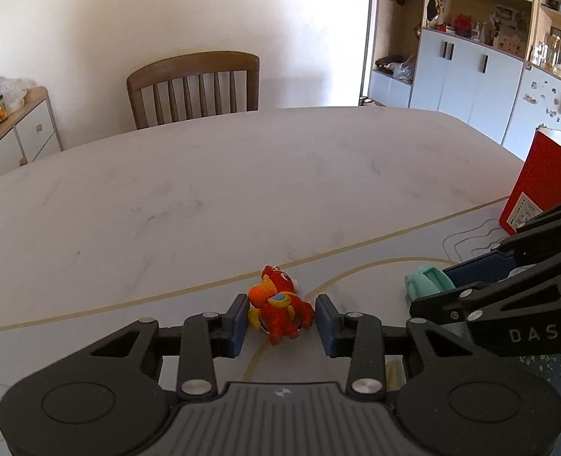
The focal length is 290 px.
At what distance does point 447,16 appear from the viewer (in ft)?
5.705

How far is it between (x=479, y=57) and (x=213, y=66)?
6.211ft

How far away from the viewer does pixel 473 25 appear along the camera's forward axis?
1.577 m

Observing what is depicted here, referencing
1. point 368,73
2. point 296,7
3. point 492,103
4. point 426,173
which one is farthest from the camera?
point 368,73

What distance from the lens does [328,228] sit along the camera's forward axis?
0.738 ft

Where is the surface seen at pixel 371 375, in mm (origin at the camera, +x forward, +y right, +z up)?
(64, 23, -37)

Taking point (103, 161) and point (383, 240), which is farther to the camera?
point (103, 161)

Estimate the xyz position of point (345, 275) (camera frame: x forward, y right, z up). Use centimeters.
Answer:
(19.1, 4.4, -3.2)

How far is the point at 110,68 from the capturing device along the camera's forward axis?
30.09 inches

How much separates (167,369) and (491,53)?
2.344 metres

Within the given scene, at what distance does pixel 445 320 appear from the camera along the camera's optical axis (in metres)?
0.131

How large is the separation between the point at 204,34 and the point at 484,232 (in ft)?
3.326

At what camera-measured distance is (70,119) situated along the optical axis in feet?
2.625

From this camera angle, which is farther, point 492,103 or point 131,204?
point 492,103

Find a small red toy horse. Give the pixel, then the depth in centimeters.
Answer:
(279, 307), 14.0 centimeters

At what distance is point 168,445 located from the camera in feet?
0.128

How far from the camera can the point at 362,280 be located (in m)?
0.187

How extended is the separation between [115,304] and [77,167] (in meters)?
0.241
